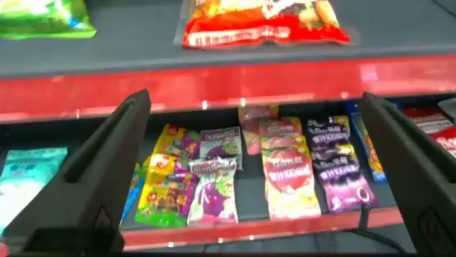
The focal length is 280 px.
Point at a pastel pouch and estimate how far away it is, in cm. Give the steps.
Position in the image: (213, 208)
Edges: (212, 159), (212, 225)
Size in pixels = 225 - 159 = 66 px
Actual size: about 14.1 cm
Depth = focal length * actual size / size in pixels = 280 * 14.1 / 66 = 59.8 cm
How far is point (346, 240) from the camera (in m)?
0.928
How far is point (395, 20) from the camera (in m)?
0.338
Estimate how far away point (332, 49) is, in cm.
28.8
